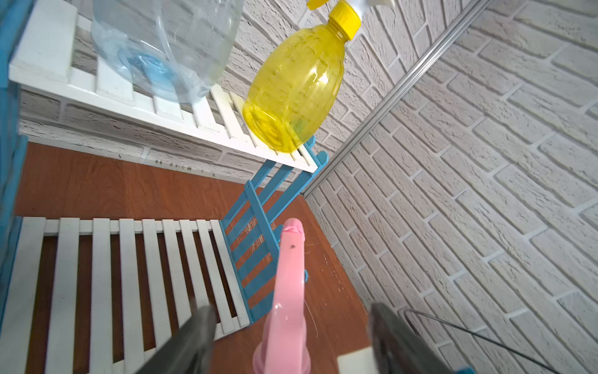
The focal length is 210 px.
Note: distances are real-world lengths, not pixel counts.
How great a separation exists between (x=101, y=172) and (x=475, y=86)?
0.878m

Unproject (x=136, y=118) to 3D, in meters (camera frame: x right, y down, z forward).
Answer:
(-0.104, -0.046, 0.138)

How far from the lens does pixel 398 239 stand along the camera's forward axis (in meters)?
0.645

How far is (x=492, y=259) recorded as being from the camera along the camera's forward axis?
50.6 centimetres

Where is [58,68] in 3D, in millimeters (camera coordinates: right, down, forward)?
(-124, -61, 110)

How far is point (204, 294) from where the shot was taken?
33.1cm

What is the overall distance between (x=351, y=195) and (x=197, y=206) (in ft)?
1.697

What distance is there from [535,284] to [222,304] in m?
0.657

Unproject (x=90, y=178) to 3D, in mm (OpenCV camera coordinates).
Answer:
(-354, -24, 364)

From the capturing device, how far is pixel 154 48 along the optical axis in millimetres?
140

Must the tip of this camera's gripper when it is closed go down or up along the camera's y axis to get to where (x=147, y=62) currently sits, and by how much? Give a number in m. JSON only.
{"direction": "up", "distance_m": 0.133}

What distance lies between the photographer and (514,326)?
0.480 meters

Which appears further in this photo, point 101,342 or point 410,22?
point 410,22

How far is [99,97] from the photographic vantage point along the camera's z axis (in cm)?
12.2

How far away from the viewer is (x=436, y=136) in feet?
1.972

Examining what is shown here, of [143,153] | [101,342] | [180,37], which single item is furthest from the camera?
[143,153]

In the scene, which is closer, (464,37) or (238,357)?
(238,357)

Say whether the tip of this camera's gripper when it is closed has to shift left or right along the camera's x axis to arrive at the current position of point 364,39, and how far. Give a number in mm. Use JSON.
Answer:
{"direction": "right", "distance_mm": 176}

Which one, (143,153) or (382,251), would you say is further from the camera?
(382,251)

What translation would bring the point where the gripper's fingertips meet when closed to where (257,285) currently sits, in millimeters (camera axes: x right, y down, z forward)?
(-64, 99, 265)

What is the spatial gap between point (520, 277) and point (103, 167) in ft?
2.957

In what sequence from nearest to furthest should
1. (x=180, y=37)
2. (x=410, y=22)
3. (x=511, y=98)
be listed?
(x=180, y=37) → (x=511, y=98) → (x=410, y=22)

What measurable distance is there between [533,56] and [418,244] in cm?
49.6

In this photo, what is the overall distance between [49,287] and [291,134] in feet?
1.044

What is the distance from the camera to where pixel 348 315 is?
503 mm

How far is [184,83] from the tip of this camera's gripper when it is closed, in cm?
16.8

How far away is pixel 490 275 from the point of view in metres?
0.508
